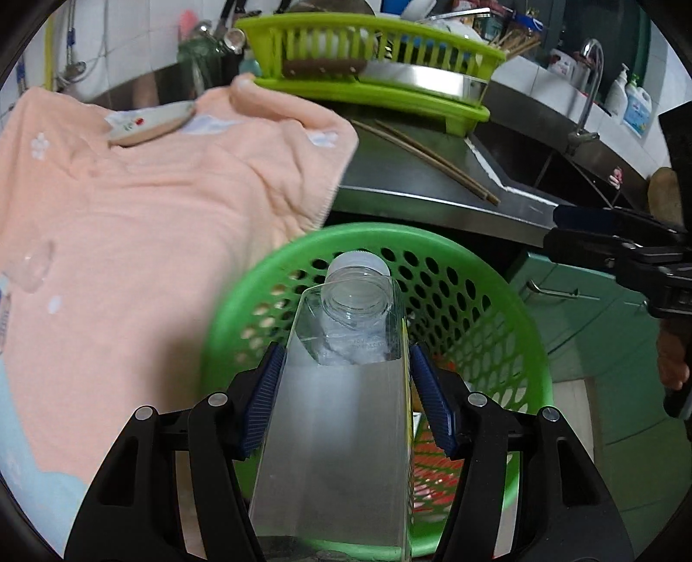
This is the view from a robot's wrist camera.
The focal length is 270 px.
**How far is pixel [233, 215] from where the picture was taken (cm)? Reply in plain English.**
It's about 19.2 cm away.

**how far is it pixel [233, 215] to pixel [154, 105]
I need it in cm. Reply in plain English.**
Roughly 50.2 cm.

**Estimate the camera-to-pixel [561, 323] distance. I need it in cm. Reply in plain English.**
40.1 cm.

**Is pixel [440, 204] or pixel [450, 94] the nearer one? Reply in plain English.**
Pixel [440, 204], by the look of it.

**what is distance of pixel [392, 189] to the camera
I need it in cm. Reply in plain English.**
Somewhere near 24.2 cm.

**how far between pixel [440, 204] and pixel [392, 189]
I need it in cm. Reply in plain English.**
It comes to 5.0 cm.

